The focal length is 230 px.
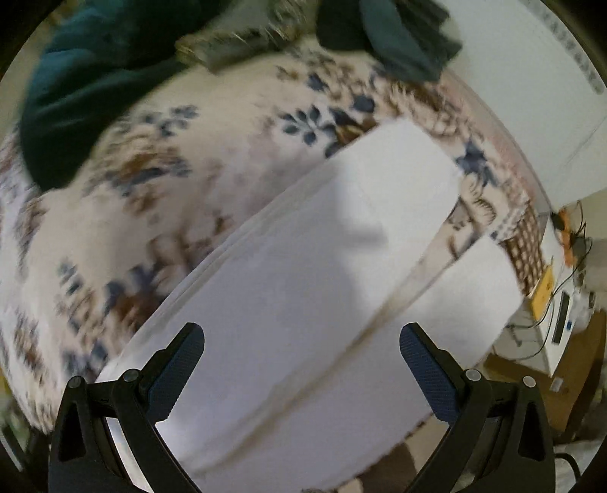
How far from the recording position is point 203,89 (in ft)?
0.981

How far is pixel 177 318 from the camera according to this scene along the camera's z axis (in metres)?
0.242

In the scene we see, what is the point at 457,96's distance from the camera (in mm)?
356

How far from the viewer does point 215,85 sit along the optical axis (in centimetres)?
30.2

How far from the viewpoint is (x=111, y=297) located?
0.237 m

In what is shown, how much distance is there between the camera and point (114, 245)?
0.247 metres

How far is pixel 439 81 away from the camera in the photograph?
358 mm

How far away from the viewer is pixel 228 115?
0.294 metres

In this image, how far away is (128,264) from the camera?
24.7cm

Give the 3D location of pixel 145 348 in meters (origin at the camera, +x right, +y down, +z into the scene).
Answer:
(-0.202, 0.120, 0.231)
